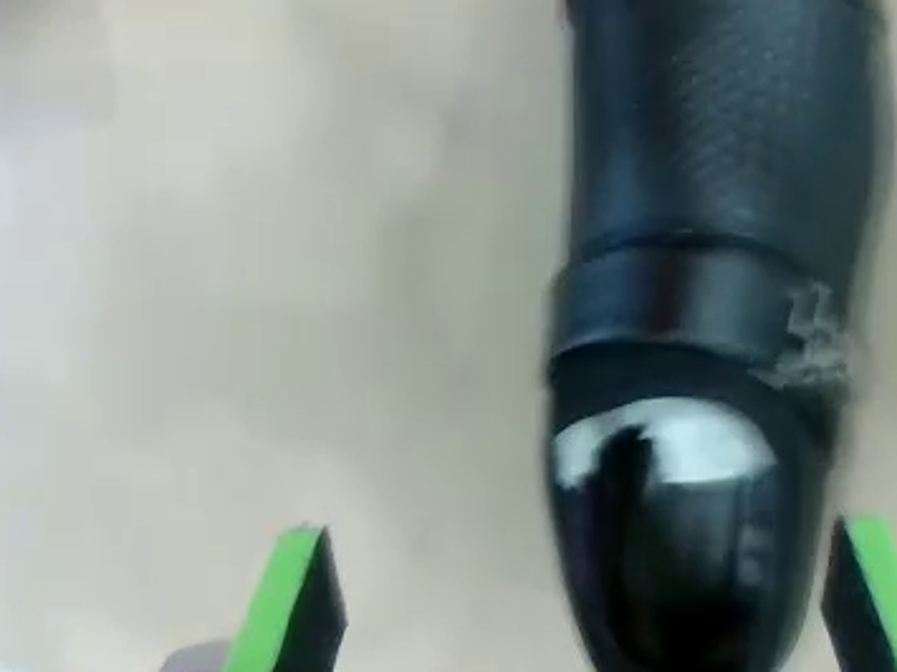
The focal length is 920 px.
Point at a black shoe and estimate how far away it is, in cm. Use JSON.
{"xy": [726, 11], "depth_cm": 21.1}
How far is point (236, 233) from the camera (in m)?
0.333
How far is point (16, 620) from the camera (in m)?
0.471
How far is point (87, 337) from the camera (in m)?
0.376
